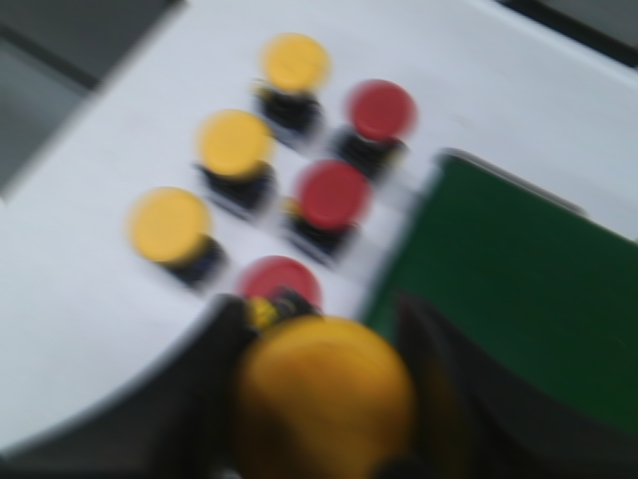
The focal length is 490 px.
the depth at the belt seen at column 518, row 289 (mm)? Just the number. 248
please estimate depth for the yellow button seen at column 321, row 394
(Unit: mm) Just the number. 99
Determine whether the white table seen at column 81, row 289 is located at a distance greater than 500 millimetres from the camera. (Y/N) N
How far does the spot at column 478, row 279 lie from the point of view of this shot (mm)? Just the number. 248
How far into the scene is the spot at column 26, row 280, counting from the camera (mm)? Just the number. 299
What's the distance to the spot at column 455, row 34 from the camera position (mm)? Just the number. 391
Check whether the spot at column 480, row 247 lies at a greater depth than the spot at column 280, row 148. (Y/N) N
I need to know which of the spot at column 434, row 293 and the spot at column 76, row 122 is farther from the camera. spot at column 76, row 122
